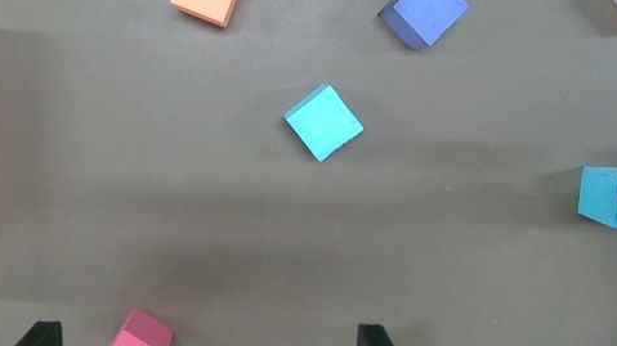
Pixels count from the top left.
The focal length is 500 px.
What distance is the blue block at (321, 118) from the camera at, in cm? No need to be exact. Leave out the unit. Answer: 54
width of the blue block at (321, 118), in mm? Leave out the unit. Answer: 58
